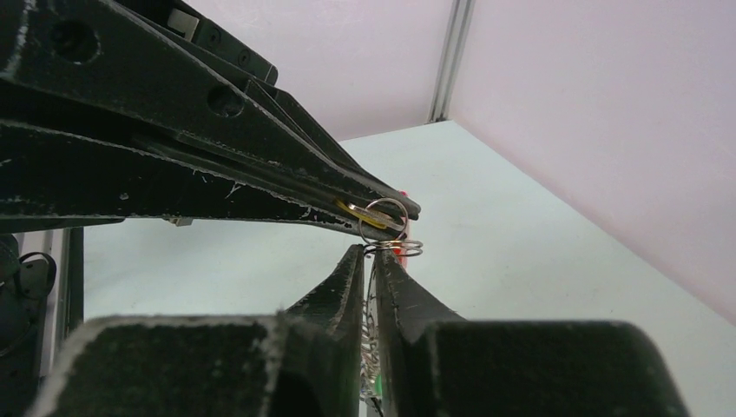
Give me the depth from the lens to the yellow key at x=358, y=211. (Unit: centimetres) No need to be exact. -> Roughly 13 centimetres
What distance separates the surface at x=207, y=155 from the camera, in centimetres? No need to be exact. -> Roughly 10 centimetres
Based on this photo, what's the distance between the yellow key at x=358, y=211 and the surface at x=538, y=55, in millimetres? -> Roughly 636 millimetres
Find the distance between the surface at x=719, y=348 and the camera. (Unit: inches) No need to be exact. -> Roughly 17 inches
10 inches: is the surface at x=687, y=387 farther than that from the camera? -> Yes
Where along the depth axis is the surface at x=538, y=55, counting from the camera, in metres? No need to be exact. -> Roughly 0.63 metres
